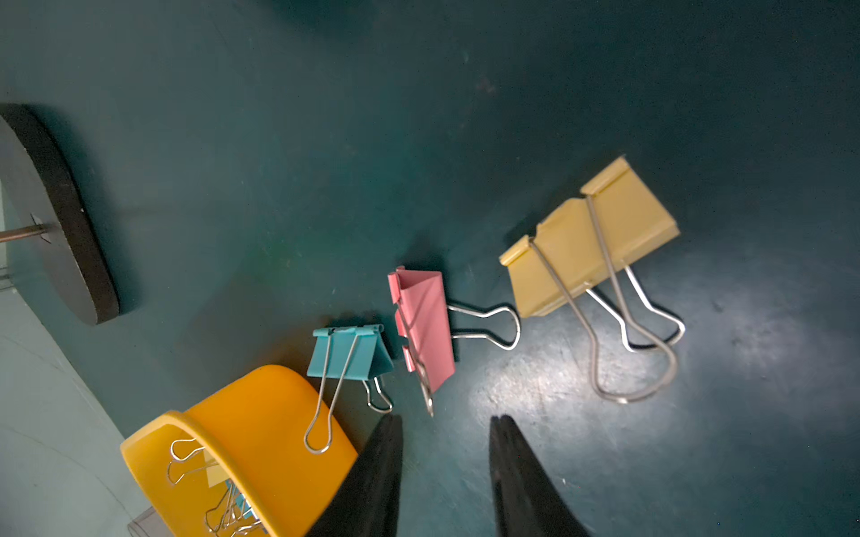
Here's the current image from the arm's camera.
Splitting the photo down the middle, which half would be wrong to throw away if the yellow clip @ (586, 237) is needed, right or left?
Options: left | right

right

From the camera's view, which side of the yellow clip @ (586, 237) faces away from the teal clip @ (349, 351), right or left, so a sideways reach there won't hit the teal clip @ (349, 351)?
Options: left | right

right

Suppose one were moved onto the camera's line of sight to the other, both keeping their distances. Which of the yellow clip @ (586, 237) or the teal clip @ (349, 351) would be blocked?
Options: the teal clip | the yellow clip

the teal clip

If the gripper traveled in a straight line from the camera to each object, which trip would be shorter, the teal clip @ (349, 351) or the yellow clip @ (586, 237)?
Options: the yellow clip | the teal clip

the yellow clip

